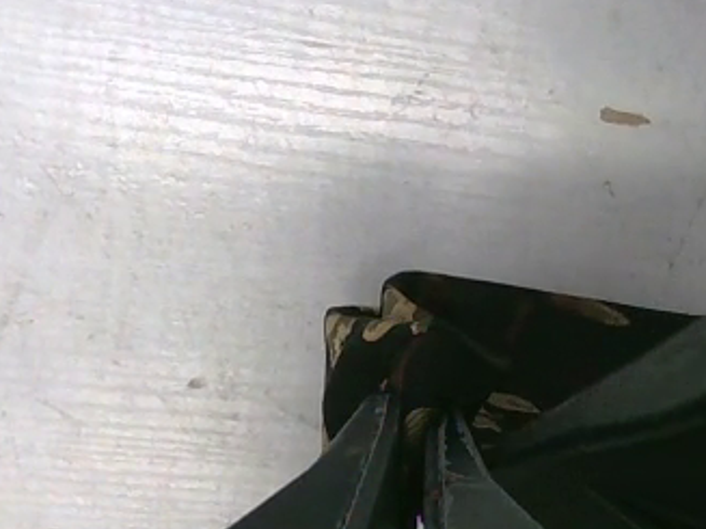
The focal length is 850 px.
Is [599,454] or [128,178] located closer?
[599,454]

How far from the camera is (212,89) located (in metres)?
0.206

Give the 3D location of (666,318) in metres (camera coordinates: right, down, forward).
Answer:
(0.077, 0.013, 0.201)

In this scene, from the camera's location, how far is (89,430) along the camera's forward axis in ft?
0.706

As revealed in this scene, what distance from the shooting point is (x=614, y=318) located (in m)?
0.202

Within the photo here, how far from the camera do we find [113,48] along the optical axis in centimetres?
20.6

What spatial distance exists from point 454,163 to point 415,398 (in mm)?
75

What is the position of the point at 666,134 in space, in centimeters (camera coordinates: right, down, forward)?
(7.7, -3.2, 20.5)

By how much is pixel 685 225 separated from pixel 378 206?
7.7 cm

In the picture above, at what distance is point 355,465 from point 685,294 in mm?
132

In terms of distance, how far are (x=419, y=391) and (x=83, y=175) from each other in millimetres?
103

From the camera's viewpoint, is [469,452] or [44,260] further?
[44,260]

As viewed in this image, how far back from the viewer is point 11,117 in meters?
0.208

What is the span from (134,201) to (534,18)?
0.104 m

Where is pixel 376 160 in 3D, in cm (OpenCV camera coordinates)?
(0.6, -2.5, 20.7)

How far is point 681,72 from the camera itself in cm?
20.3

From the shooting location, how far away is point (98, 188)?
0.209 meters

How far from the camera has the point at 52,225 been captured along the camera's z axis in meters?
0.210

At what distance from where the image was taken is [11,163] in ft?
0.687

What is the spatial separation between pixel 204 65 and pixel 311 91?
0.026m

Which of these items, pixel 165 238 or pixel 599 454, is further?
pixel 165 238
